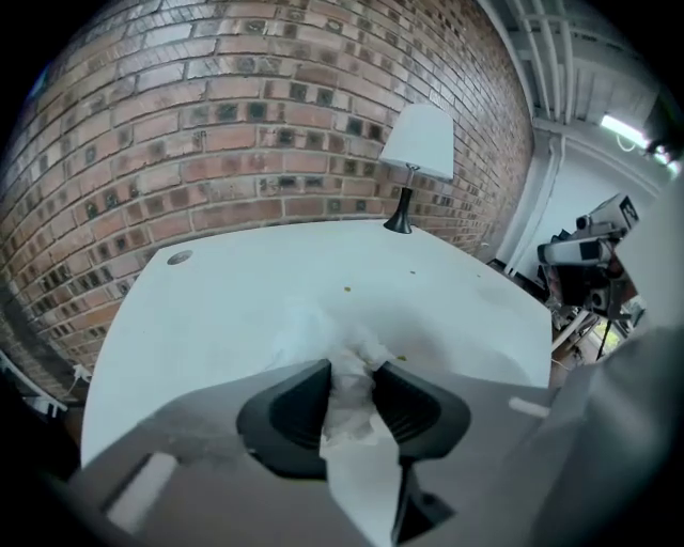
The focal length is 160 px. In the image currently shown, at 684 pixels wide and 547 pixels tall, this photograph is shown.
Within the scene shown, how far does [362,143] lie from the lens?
0.398m

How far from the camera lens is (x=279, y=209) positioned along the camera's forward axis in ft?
1.323

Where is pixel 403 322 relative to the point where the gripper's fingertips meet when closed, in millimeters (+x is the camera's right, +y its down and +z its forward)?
(63, 1, 83)

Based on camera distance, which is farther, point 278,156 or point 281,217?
point 281,217

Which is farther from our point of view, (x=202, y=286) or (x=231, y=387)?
(x=202, y=286)

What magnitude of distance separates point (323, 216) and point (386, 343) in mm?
427

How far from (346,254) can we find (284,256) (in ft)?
0.392

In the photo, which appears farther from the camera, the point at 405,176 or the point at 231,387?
the point at 405,176

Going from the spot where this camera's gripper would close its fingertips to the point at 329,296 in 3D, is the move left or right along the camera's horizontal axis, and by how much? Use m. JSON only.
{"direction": "left", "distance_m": 0.031}

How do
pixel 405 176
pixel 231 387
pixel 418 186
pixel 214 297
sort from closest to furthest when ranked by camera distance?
pixel 231 387 < pixel 214 297 < pixel 405 176 < pixel 418 186

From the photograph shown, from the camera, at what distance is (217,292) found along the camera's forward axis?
0.194 metres

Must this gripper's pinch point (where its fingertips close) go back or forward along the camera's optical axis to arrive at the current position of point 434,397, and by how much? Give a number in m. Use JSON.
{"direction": "back", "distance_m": 0.054}

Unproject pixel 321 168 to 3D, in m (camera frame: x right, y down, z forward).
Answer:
(-0.070, -0.306, 0.391)

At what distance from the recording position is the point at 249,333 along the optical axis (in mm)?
154

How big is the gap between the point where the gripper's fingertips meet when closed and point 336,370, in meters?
0.019

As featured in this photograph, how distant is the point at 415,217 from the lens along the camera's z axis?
693mm

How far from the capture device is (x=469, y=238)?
1172 millimetres

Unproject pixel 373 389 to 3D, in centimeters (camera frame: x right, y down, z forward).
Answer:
(1.9, 7.8, 10.0)

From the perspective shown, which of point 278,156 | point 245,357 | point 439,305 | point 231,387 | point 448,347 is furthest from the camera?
point 278,156

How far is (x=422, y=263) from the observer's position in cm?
33.1

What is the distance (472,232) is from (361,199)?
1.215 m

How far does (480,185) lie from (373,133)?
987 mm

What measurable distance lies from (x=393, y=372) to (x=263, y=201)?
1.487 ft

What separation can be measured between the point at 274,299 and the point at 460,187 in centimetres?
107.0

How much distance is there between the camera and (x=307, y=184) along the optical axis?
1.312ft

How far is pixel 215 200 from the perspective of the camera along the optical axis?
30.3cm

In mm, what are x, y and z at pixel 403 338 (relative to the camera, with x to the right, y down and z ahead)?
(65, 68, 173)
